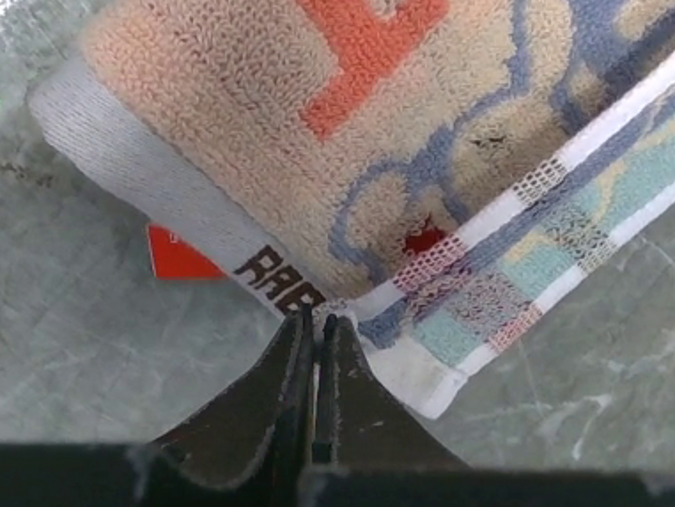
Prompt: If I'm looking through this camera, how far away is the point at (356, 4) (centimeters)? No need to be exact.
Response: 13 centimetres

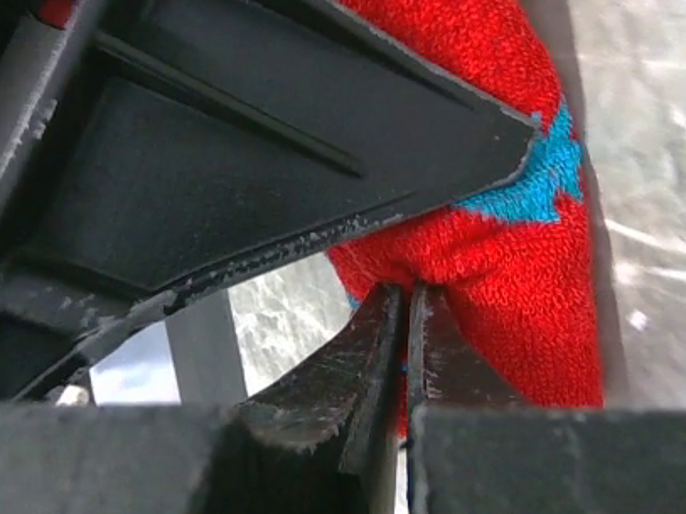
Prompt: If I'm looking through this camera, how far away is the point at (41, 122) (centimeters)? No need to be exact.
Response: 10 centimetres

